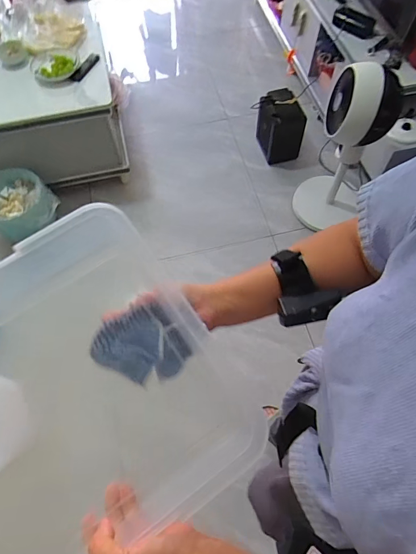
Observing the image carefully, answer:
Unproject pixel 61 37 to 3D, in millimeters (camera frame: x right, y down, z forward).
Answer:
(-662, -1083, 1666)

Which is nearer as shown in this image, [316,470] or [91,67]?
[316,470]

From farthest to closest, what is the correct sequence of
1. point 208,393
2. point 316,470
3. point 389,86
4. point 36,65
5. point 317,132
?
point 317,132, point 36,65, point 208,393, point 389,86, point 316,470

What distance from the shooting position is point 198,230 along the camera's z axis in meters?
1.74

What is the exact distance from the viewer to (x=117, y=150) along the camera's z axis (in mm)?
1826

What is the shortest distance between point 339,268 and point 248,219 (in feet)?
4.48

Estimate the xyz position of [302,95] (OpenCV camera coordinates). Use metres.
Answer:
(0.472, -0.906, 1.843)

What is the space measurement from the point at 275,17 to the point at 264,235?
1.24 meters

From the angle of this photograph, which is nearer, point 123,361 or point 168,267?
point 123,361

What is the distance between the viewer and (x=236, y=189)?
1.99 metres

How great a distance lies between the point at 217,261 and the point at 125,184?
697 millimetres

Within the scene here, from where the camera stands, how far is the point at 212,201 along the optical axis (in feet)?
6.49

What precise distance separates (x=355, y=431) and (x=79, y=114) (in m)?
1.64

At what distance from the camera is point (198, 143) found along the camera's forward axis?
6.784 ft

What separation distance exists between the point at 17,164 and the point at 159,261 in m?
0.82

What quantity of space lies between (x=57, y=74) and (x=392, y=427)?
187.3 centimetres

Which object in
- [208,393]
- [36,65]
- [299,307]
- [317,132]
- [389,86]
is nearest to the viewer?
[299,307]

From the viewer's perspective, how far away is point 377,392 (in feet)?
0.93

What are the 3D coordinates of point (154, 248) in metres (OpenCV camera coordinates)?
(-0.242, -0.130, 1.668)

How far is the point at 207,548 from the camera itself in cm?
32.0

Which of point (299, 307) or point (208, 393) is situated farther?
point (208, 393)

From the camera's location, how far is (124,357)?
428 millimetres

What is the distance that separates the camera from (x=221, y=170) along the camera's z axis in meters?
1.99
